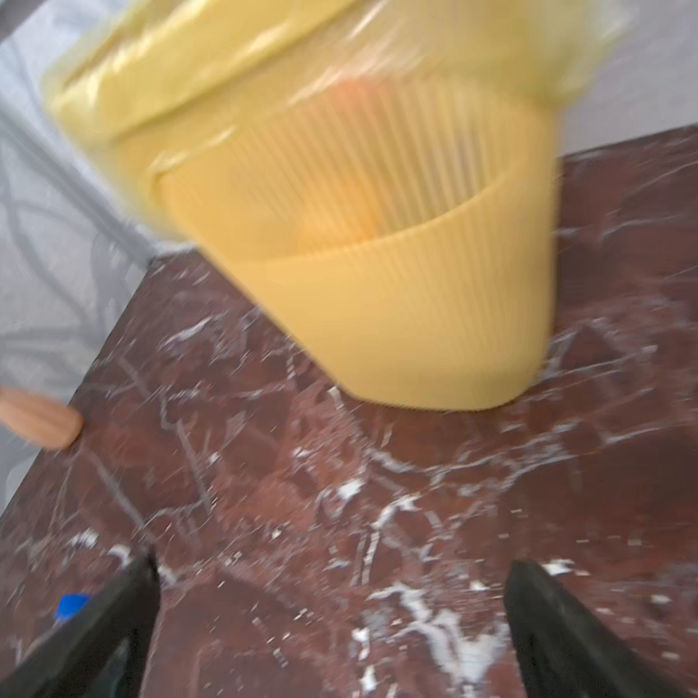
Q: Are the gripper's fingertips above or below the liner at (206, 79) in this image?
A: below
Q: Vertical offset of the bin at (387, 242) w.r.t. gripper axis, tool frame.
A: up: 4.9 cm
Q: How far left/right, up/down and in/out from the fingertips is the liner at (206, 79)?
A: left: 3.7 cm / up: 10.4 cm / forward: 9.0 cm
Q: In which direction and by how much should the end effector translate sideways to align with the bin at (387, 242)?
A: right: 3.0 cm
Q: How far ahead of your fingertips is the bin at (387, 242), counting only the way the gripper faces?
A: ~11.9 cm
